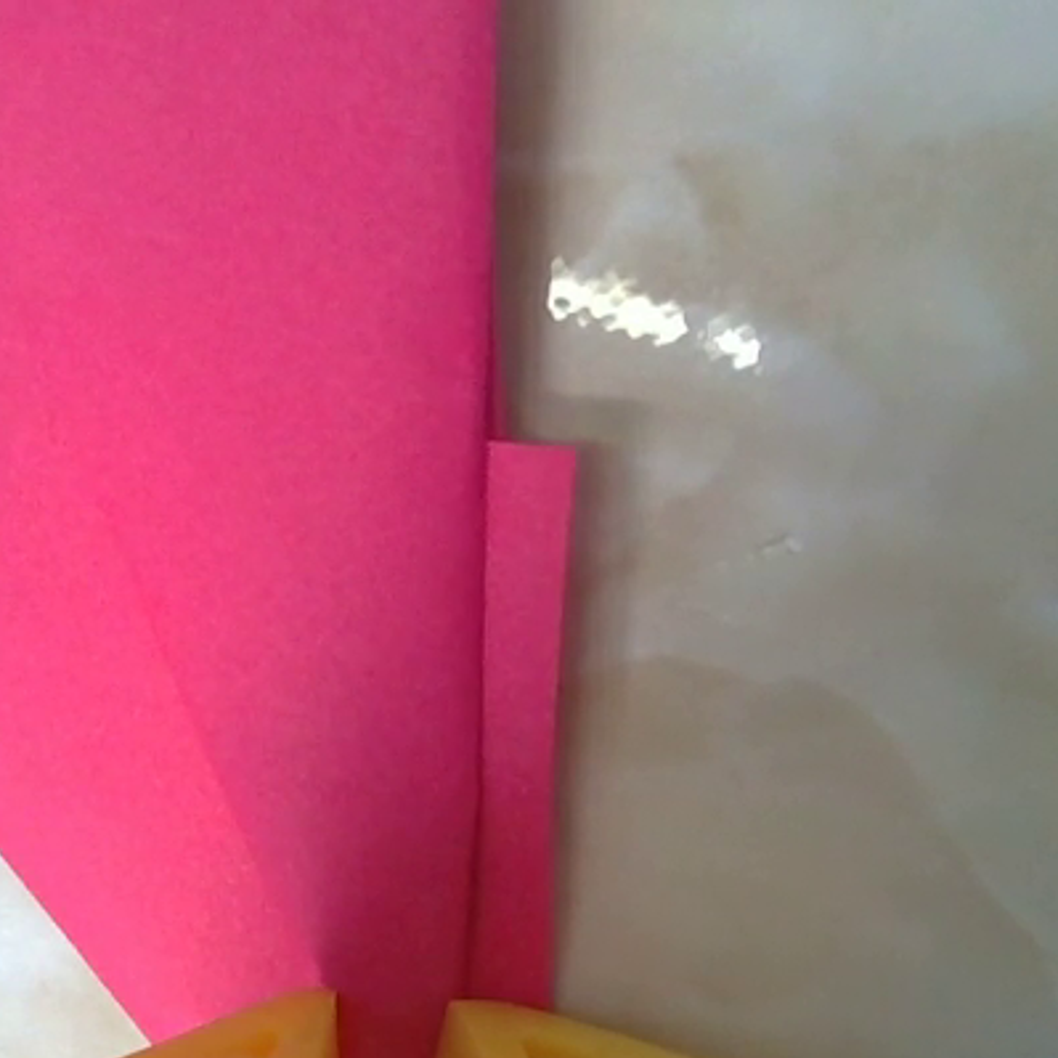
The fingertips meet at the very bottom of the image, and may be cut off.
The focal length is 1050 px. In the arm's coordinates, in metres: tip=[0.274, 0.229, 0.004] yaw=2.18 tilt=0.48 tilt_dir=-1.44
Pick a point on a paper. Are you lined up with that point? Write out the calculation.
Paper: at (141, 399)
Going straight down, the gripper lands at: (413, 1041)
Gap right in the picture ≈ -0.023 m
Gap up in the picture ≈ 0.056 m
Picture right, in the arm's axes = (cos(yaw), sin(yaw)) = (cos(2.18), sin(2.18)) = (-0.572, 0.820)
Picture up, in the arm's axes = (-sin(yaw), cos(yaw)) = (-0.820, -0.572)
Move = gap right * picture right + gap up * picture up = -0.023 * (-0.572, 0.820) + 0.056 * (-0.820, -0.572) = (-0.033, -0.051) m
Goal = tip + move = (0.274, 0.229) + (-0.033, -0.051) = (0.241, 0.178) m
Length of the move = sqrt((-0.033)^2 + (-0.051)^2) = 0.061 m
Lined up (within 0.02 m)? 0.061 >= 0.02, so no
